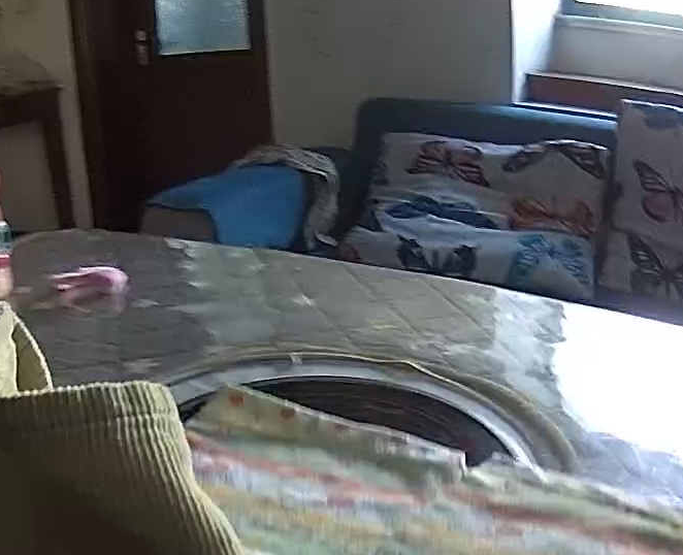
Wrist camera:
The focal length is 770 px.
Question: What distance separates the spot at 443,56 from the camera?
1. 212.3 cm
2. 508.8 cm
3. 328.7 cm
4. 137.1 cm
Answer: 1

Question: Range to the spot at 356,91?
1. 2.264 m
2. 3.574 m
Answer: 1

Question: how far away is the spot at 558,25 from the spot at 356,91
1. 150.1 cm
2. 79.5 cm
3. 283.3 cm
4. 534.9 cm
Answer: 2

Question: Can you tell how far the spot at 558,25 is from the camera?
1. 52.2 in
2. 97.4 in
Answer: 2

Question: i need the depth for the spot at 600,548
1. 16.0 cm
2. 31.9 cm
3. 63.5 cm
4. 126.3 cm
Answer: 2

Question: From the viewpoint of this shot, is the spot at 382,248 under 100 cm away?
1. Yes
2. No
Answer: 2

